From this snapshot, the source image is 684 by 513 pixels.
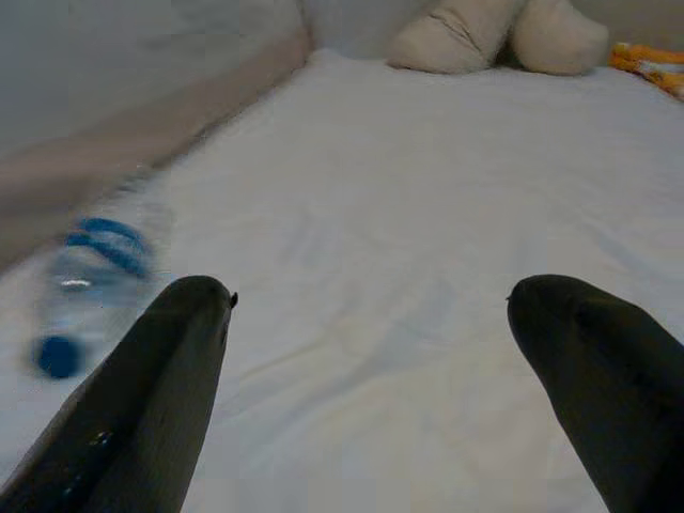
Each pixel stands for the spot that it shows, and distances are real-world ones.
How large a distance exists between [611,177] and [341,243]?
357 mm

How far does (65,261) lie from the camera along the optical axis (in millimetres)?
302

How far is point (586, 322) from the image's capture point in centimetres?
7.6

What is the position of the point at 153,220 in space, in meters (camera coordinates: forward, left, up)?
(0.419, 0.182, 0.033)

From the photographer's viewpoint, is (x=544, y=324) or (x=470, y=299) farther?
(x=470, y=299)

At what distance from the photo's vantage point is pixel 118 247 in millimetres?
312

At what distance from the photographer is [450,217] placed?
439mm

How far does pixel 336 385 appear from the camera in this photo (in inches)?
10.56

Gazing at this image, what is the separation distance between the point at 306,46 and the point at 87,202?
0.763 metres

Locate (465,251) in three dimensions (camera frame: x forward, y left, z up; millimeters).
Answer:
(388, -110, 3)

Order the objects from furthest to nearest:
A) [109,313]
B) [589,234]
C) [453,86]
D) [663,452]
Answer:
[453,86] → [589,234] → [109,313] → [663,452]

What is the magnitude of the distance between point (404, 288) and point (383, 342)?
62mm

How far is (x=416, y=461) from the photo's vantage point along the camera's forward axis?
23.2cm

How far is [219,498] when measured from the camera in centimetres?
22.0

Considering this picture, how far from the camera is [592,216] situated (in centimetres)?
44.4

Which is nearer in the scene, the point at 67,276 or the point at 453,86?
the point at 67,276

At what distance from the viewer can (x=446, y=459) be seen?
233 millimetres

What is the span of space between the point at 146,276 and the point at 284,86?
2.048ft

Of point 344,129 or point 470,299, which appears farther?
point 344,129

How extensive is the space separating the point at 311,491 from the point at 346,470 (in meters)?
0.021

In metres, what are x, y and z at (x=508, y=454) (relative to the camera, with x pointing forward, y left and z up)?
(0.235, -0.090, -0.108)

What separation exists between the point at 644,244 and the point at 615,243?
0.089 feet

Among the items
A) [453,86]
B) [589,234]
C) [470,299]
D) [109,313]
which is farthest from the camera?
[453,86]
